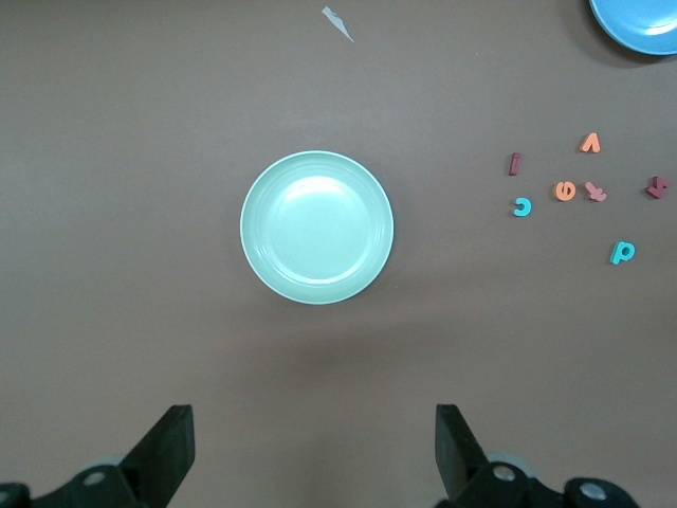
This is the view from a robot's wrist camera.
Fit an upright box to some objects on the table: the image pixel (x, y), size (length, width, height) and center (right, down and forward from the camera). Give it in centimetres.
mint green plate: [316, 228]; [19.3, 19.3, 2.1]; [-2.8, -3.3, 54.3] cm

